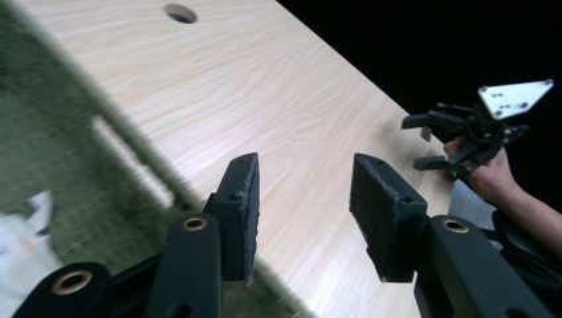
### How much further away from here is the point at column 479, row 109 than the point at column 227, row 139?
The additional distance from the camera to the point at column 479, row 109, beyond the point at column 227, row 139, is 7 centimeters.

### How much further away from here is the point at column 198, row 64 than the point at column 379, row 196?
The additional distance from the camera to the point at column 198, row 64, beyond the point at column 379, row 196, is 32 centimeters.

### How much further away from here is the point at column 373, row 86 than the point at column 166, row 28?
The additional distance from the camera to the point at column 373, row 86, beyond the point at column 166, row 28, is 17 centimeters.

